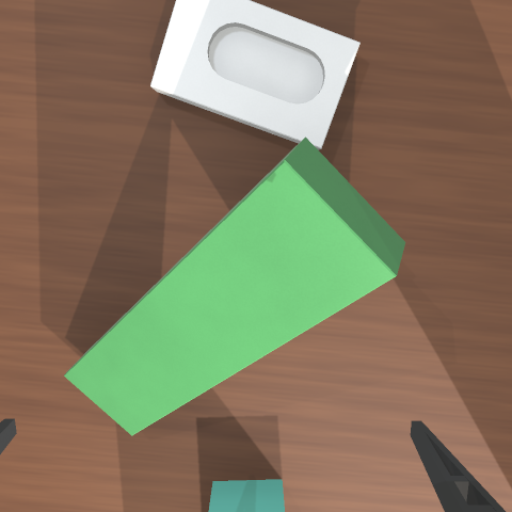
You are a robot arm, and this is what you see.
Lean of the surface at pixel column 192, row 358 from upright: 58 deg
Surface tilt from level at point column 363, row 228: 58 deg
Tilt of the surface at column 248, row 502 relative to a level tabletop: 90 deg
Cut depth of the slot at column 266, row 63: 0.7 cm
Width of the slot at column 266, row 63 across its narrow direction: 2.7 cm
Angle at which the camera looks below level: 80 deg
